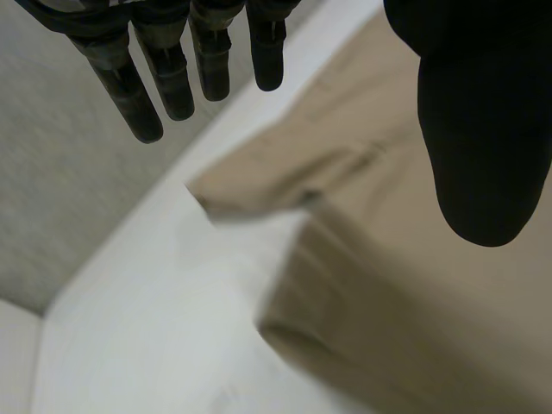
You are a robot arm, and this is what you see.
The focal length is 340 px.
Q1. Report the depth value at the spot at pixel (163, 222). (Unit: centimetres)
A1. ~58.0 centimetres

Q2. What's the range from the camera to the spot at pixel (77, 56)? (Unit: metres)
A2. ~0.628 metres

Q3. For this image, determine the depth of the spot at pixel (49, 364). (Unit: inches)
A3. ~20.7 inches

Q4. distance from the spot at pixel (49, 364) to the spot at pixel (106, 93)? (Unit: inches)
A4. ~19.4 inches

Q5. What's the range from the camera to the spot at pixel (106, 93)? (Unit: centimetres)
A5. ~66.3 centimetres

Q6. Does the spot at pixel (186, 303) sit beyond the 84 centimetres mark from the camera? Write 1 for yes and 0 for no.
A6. 0

